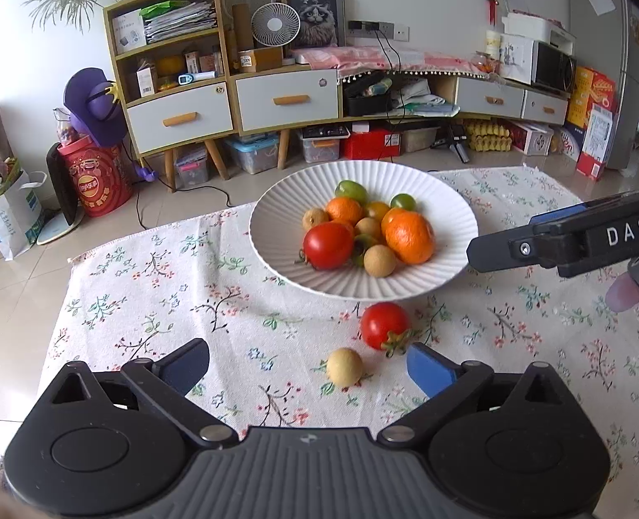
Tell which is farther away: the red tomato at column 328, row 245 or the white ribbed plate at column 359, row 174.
That's the white ribbed plate.
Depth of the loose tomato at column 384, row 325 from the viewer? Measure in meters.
The loose tomato at column 384, row 325 sits about 0.204 meters away.
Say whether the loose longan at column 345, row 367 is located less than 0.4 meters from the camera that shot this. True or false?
True
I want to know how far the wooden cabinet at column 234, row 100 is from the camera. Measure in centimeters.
Depth: 93.6 centimeters.
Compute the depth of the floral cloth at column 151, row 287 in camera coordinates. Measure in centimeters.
The depth is 27.8 centimeters.
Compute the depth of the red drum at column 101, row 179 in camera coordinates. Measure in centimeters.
96.9 centimeters.
